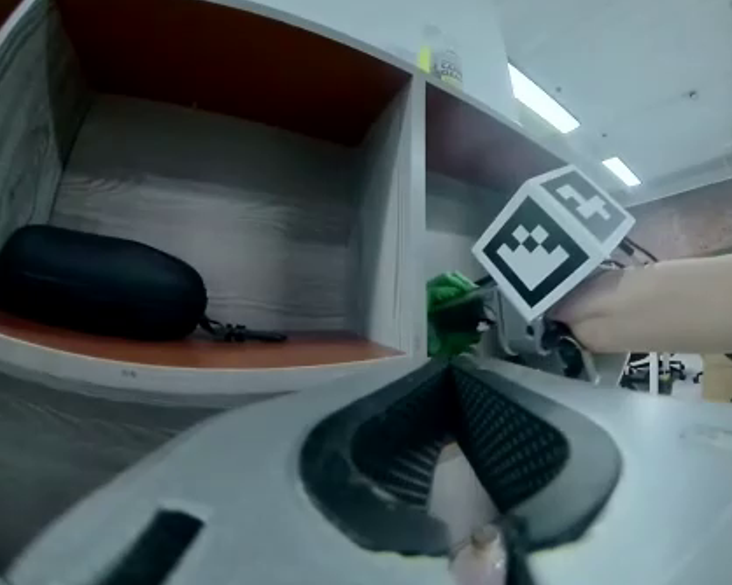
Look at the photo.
Question: For this image, determine the depth of the point at (258, 140).
Answer: about 24.4 cm

Question: How far does the camera sit from the point at (440, 118)?
Answer: about 21.0 cm

Question: Determine whether the point at (300, 149) is located at a distance greater than 60 cm from the camera.
Answer: no

